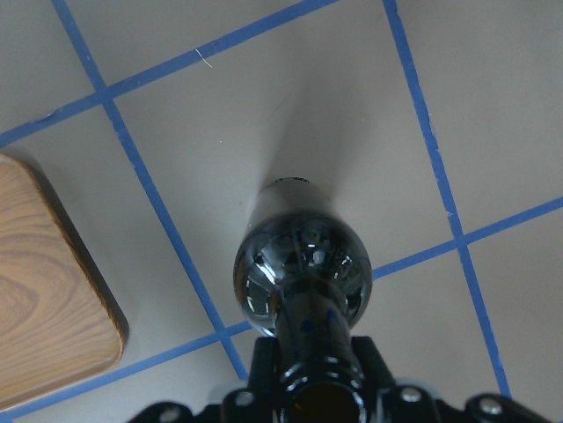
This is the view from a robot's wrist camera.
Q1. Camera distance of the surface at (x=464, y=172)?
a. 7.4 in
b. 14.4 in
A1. b

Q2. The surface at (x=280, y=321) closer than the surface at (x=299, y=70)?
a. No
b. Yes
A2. b

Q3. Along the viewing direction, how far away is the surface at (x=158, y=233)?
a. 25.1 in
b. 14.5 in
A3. b

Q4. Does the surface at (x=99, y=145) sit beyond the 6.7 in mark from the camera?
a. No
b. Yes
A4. b

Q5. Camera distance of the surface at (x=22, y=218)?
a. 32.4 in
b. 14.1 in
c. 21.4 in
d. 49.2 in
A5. b

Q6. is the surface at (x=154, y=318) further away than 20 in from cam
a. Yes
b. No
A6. b

